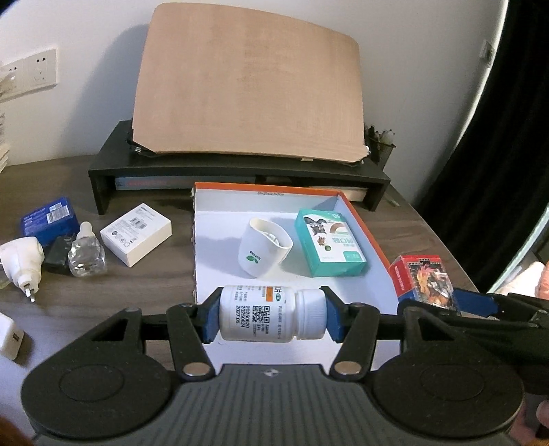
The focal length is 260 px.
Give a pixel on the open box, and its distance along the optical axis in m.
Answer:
[360, 225], 0.353 m

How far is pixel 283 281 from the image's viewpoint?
30.4cm

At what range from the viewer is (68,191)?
0.335 meters

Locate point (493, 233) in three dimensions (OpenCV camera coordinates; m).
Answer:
(0.673, -0.002, 0.565)

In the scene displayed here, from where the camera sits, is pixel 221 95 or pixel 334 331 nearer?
pixel 334 331

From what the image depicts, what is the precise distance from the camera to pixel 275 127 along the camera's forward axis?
1.207ft

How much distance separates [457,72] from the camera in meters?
0.507

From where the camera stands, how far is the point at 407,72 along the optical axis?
19.57 inches

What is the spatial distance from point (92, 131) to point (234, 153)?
34.3 centimetres

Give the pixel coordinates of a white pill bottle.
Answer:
(264, 317)

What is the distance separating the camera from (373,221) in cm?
45.5

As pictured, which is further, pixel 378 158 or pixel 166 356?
pixel 378 158

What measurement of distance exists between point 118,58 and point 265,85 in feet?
0.971

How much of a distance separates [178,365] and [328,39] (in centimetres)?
52.6

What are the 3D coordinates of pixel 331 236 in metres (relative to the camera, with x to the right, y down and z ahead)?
(0.078, 0.003, 0.335)

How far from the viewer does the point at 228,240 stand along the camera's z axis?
1.103ft

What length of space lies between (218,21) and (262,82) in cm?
14.0

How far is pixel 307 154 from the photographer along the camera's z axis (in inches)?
15.08

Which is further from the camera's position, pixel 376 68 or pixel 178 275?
pixel 376 68
